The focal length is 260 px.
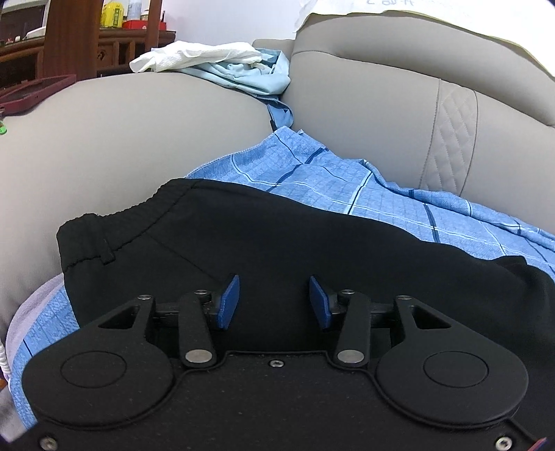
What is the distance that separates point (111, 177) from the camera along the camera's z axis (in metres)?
0.219

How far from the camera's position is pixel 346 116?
443 mm

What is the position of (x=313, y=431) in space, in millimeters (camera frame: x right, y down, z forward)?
(7, 41, 36)

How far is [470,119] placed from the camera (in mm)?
337

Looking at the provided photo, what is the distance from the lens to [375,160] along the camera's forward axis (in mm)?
428

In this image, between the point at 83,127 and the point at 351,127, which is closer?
the point at 83,127

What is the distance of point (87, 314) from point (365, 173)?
1.382ft

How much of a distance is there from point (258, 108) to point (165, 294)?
39.5 cm

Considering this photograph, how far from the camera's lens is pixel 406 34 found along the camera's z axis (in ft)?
1.211

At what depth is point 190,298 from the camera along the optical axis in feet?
0.303

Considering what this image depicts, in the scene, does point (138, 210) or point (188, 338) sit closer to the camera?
point (188, 338)

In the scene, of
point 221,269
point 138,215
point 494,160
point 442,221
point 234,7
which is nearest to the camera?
point 221,269

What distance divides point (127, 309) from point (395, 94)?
491 millimetres

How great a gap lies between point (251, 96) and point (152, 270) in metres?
0.393

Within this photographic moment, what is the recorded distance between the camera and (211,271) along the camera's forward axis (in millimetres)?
156

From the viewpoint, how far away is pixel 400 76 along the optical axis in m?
0.395

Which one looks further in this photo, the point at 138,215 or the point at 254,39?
the point at 254,39

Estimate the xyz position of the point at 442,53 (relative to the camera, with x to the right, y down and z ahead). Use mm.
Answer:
(323, -321, 348)

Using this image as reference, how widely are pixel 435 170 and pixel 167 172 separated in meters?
0.414

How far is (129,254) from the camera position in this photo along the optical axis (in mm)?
168

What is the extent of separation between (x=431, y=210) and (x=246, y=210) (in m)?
0.277

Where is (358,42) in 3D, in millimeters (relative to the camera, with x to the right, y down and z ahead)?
(168, -363, 423)

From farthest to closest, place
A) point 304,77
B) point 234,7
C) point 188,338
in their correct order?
point 234,7
point 304,77
point 188,338
